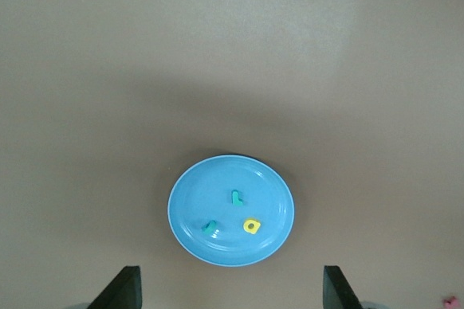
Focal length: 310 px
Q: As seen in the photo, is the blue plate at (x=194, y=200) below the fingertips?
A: No.
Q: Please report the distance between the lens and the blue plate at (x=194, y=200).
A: It's 19.6 in away.
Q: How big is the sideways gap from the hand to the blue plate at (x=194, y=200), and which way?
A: Roughly 3.3 in left for the blue plate at (x=194, y=200).
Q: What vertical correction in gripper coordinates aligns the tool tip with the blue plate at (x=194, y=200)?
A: The up/down move of the end effector in its own frame that lines it up with the blue plate at (x=194, y=200) is 1.5 in down.
